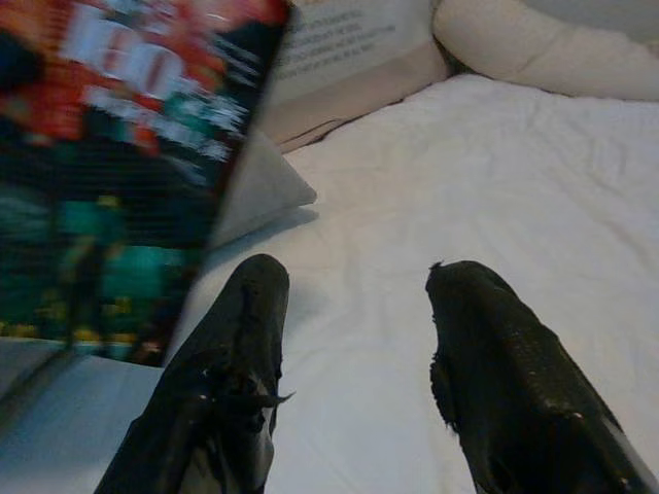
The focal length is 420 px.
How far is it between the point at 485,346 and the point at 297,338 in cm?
27.0

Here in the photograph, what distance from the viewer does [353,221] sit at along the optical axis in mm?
464

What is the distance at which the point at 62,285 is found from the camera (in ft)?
0.639

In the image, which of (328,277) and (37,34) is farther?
(328,277)

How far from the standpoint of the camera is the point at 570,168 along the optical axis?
1.901ft

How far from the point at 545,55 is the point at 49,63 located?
3.107 ft

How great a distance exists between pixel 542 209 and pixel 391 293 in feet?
0.809

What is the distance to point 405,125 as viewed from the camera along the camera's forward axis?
70.0 centimetres

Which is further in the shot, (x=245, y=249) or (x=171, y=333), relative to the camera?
(x=245, y=249)

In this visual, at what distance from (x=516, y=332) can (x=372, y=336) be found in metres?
0.273

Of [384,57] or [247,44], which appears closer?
[247,44]

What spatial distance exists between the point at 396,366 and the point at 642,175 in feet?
1.620

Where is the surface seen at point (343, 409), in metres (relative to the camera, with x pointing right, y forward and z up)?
(0.008, 0.284, -0.114)

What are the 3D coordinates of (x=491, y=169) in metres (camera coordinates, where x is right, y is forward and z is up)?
(0.222, 0.572, 0.102)

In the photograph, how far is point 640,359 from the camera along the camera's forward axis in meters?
0.323

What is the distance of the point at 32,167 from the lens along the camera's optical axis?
17.7 centimetres

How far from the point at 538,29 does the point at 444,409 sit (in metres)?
1.005

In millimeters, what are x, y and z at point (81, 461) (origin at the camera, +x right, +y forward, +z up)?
(-154, 253, -134)

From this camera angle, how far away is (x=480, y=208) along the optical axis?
49.2 cm

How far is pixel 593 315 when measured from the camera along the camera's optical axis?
359mm

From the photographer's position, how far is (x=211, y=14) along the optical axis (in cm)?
19.0

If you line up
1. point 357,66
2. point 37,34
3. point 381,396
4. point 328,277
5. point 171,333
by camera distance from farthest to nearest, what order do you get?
point 357,66 → point 328,277 → point 381,396 → point 171,333 → point 37,34

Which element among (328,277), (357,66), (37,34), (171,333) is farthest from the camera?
(357,66)
